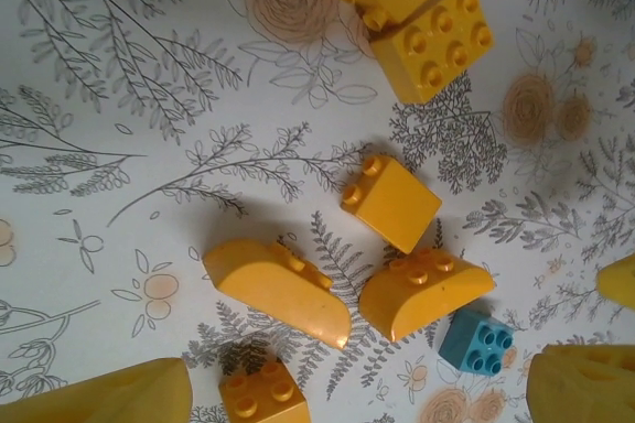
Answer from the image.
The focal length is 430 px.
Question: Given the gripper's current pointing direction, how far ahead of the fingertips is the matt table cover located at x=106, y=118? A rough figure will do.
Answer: About 0.08 m.

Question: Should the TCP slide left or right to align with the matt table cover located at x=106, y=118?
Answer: Easy: left.

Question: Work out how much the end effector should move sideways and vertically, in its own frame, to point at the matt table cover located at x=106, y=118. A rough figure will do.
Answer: Move 0.09 m left and 0.04 m up.

